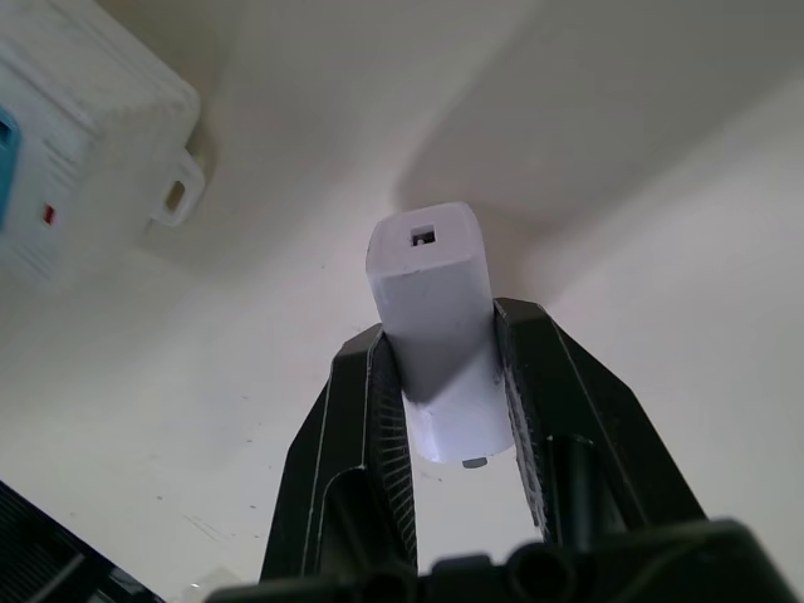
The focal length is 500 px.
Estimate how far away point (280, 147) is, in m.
0.11
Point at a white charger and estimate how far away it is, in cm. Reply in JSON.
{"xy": [430, 303], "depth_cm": 8.6}
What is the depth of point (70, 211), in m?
0.10
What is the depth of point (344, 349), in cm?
8.8
